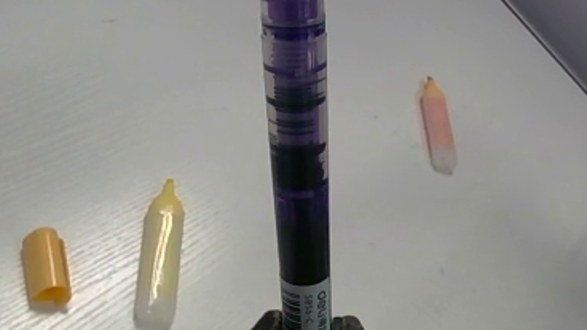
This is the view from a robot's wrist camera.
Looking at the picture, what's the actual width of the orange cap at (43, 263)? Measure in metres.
0.026 metres
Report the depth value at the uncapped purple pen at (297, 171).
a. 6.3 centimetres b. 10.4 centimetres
b.
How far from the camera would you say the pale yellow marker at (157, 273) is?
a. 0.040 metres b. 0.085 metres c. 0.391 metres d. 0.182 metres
c.
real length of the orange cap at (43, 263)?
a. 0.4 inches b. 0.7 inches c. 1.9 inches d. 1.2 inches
c.
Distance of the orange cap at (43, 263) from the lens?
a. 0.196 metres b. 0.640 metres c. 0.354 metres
c.
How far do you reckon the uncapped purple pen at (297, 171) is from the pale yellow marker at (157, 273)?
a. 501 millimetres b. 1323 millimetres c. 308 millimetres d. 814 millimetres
c.
